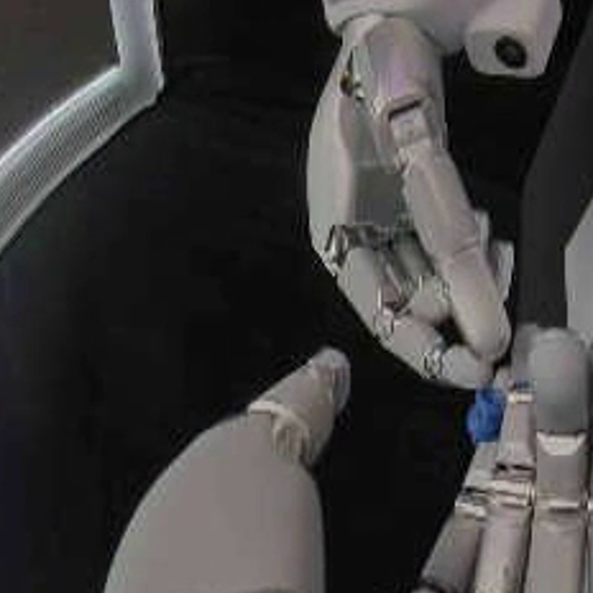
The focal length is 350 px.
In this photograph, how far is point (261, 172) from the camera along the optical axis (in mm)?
1503

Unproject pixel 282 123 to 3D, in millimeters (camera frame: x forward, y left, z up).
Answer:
(1643, 91, 655)

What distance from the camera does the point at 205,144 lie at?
165.1cm

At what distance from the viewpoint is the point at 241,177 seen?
1504 mm

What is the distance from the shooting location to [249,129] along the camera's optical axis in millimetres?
1658

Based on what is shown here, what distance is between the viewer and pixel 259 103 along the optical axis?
173.6 centimetres

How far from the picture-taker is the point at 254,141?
5.267 ft

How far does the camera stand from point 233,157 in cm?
157.5

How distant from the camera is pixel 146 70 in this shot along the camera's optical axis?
1.768m

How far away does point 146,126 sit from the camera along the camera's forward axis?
1.819 metres

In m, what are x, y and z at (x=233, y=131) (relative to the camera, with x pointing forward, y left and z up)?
(1.665, 0.318, 0.633)
